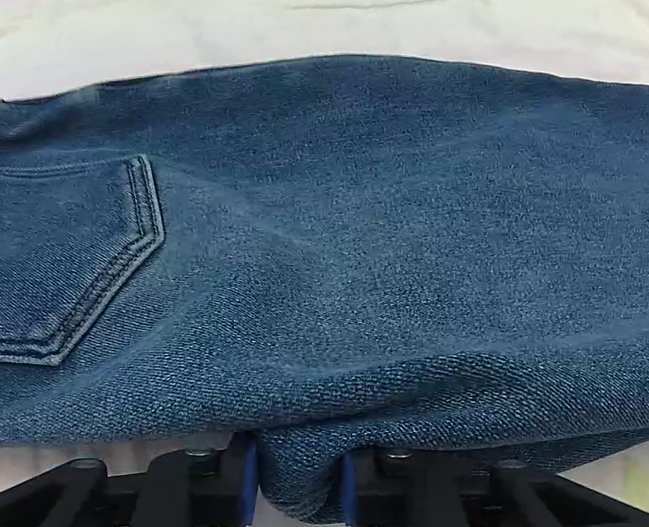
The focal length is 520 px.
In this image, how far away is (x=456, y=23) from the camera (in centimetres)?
39.3

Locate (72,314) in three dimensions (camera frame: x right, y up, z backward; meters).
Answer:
(-0.092, -0.017, -0.173)

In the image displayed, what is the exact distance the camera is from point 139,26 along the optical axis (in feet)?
1.330

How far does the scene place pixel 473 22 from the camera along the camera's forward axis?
1.294 ft

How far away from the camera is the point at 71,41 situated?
0.398m

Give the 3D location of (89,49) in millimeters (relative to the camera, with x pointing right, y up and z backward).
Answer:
(-197, 187, -388)

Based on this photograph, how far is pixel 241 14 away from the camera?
40.6 centimetres

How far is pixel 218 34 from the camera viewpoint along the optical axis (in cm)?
38.9

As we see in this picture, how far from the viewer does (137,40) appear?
39.1cm

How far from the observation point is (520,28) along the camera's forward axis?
15.45 inches

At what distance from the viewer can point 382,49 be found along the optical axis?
1.210 ft
